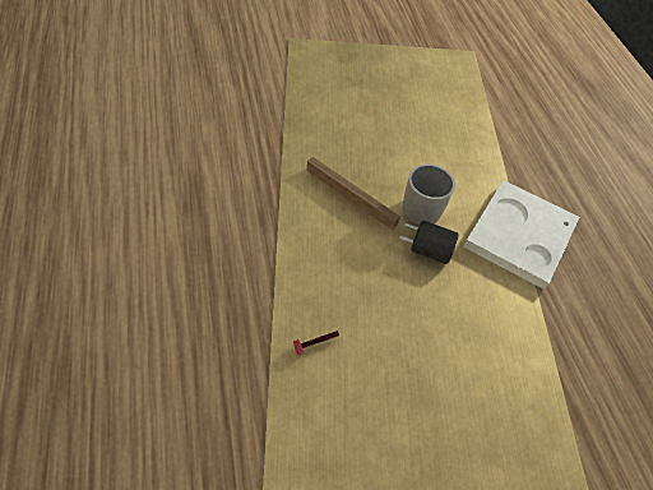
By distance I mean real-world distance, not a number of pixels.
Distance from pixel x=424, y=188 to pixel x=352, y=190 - 8.6 centimetres
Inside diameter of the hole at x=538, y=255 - 3.0 centimetres
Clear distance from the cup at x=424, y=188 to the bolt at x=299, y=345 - 16.9 centimetres
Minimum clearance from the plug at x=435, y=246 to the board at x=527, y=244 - 1.0 centimetres
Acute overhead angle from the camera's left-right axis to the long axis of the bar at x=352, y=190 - 40°
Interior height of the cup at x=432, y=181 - 4.8 centimetres
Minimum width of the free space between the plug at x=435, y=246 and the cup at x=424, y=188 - 0.6 centimetres
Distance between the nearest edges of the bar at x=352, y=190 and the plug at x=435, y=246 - 0.8 centimetres
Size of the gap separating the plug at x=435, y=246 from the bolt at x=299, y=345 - 13.0 centimetres
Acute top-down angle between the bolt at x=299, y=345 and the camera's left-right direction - 23°
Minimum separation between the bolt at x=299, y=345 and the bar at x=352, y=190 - 14.8 centimetres
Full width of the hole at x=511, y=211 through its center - 4.0 centimetres
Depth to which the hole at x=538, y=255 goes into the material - 0.5 centimetres
